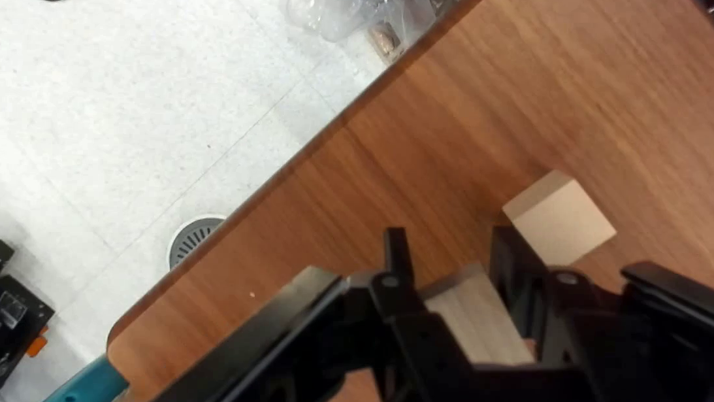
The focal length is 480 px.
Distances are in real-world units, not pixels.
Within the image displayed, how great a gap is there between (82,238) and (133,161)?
0.248 metres

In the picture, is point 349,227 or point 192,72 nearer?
point 349,227

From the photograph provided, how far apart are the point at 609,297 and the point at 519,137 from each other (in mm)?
120

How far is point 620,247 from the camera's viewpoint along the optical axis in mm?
227

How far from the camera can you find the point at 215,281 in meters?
0.265

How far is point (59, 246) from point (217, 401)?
134.2cm

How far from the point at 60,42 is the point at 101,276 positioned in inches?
22.03

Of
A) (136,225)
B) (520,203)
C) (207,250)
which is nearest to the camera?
(520,203)

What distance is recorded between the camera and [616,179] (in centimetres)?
22.1

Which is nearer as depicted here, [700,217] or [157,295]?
[700,217]

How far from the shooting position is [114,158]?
114.8 centimetres

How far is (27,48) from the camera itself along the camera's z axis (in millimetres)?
1128

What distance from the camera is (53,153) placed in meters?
1.169

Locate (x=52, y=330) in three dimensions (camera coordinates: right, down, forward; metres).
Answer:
(-0.792, 0.338, 1.279)

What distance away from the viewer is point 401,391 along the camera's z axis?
91 mm

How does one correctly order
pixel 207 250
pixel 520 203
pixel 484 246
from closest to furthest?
1. pixel 520 203
2. pixel 484 246
3. pixel 207 250

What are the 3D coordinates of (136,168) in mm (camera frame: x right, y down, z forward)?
(-514, -75, 1145)

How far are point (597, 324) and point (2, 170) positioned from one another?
143.2 cm

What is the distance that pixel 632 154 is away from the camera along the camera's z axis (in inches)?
8.58

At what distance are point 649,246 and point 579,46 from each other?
100 millimetres

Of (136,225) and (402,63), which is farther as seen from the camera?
(136,225)

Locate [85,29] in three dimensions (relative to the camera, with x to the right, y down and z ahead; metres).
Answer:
(-0.603, -0.383, 1.098)

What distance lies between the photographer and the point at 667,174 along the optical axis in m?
0.217
